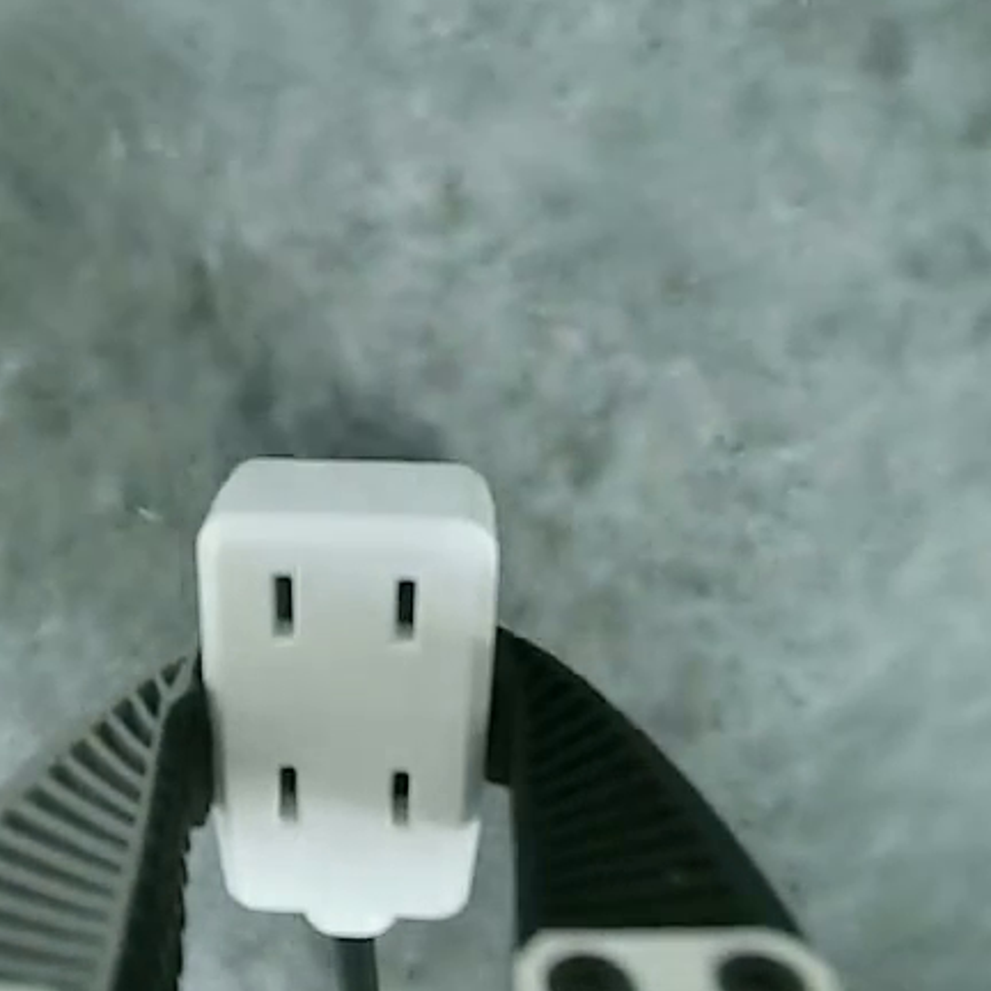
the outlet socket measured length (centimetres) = 5.5
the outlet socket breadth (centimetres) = 3.0
